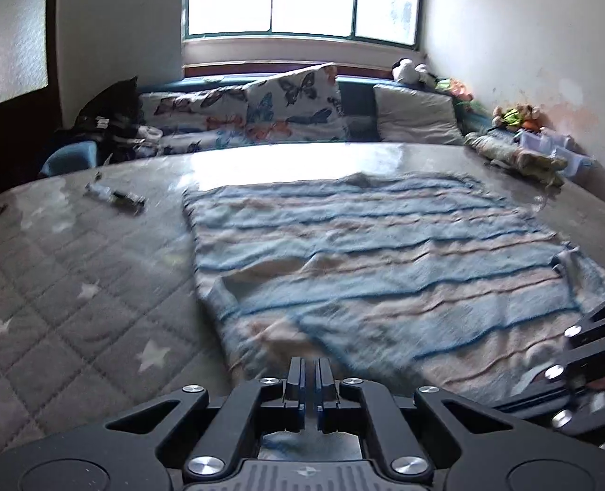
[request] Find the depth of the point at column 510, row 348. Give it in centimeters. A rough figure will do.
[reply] It's roughly 20 cm from the lens.
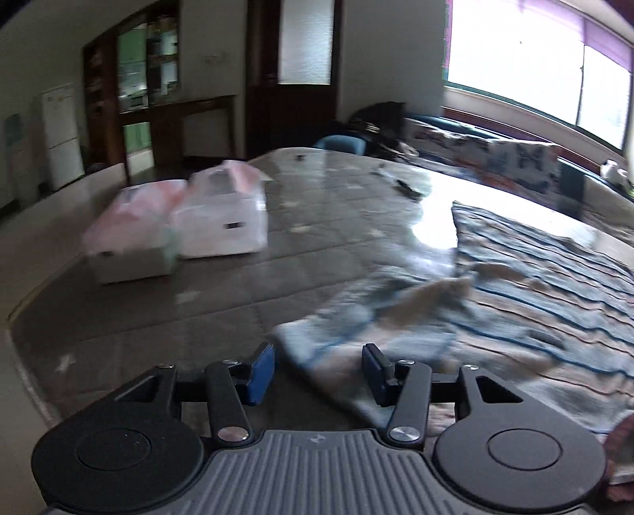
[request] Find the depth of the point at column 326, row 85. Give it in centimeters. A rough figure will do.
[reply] It's roughly 203 cm from the lens.
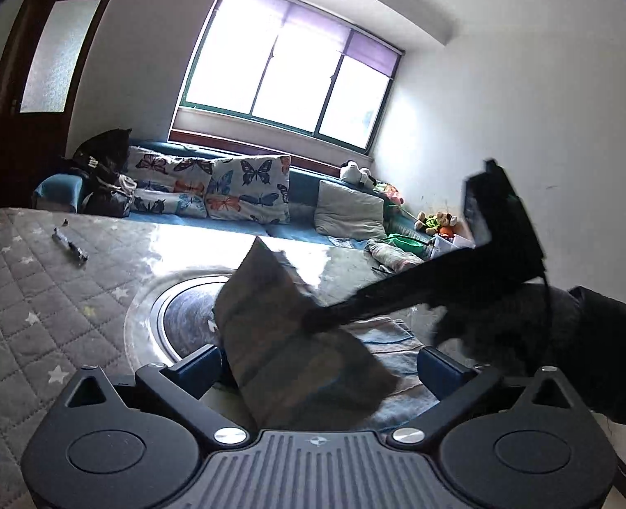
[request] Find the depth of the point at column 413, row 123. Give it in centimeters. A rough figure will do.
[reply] It's roughly 272 cm from the lens.
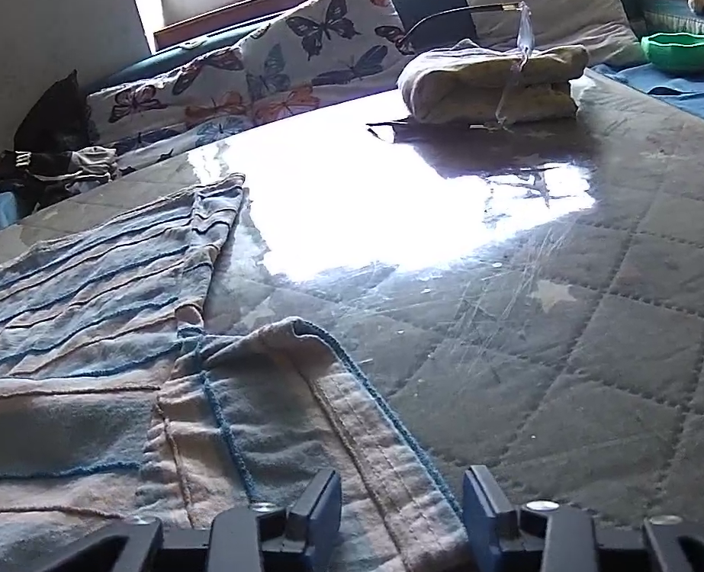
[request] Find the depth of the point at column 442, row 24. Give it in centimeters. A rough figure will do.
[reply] It's roughly 189 cm from the lens.
